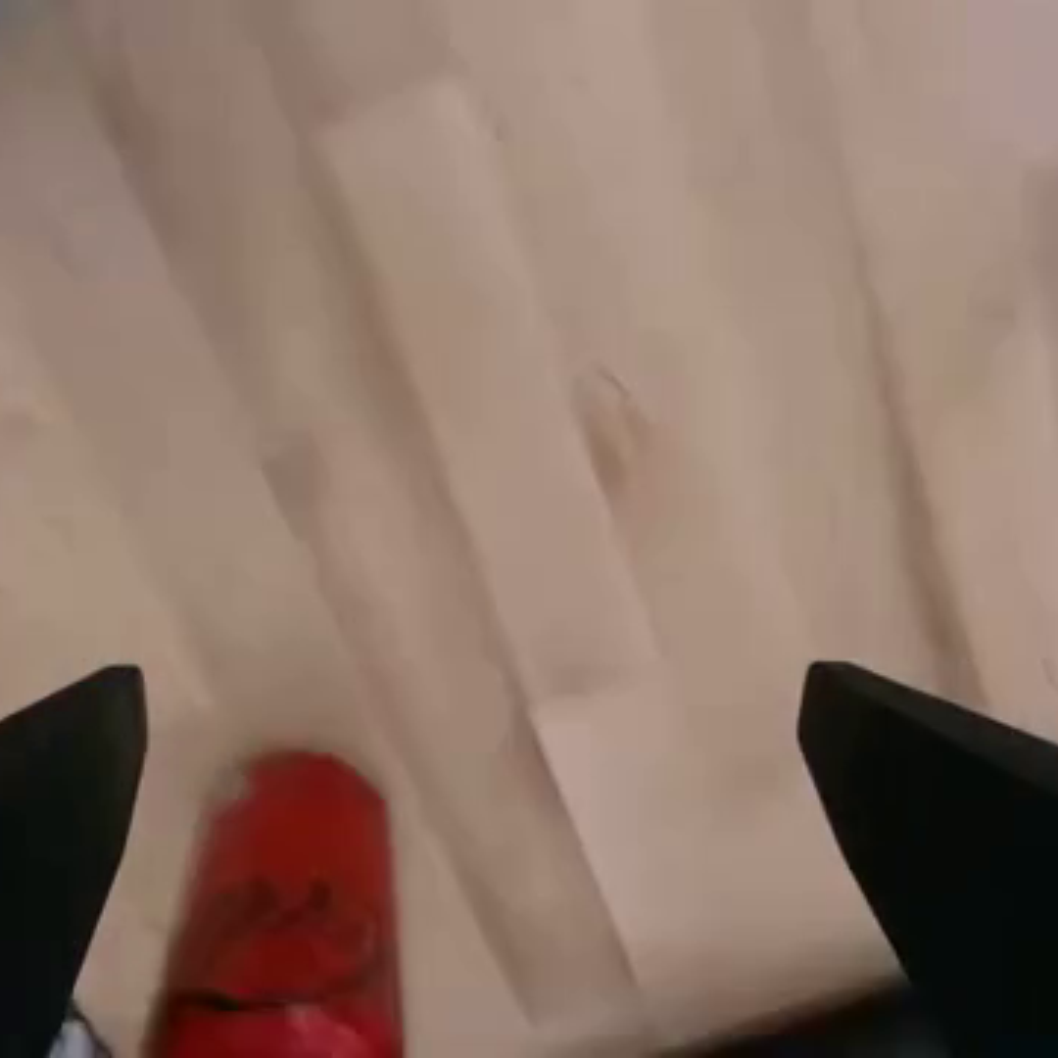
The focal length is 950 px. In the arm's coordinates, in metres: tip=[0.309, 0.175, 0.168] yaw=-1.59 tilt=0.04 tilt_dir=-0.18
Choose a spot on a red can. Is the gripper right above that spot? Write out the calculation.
Red can: pixel (280, 959)
Going straight down, the gripper lands at: (429, 409)
Offset right in the image ~ -0.036 m
Offset up in the image ~ -0.106 m
Image right, in the arm's axes = (cos(yaw), sin(yaw)) = (cos(-1.59), sin(-1.59)) = (-0.019, -1.000)
Image up, in the arm's axes = (-sin(yaw), cos(yaw)) = (1.000, -0.019)
Move = offset right * image right + offset up * image up = -0.036 * (-0.019, -1.000) + (-0.106) * (1.000, -0.019) = (-0.105, 0.038) m
Target = tip + move = (0.309, 0.175) + (-0.105, 0.038) = (0.204, 0.213) m
Distance to move = sqrt((-0.105)**2 + 0.038**2) = 0.112 m
Lined up (within 0.02 m)? 0.112 >= 0.02, so no
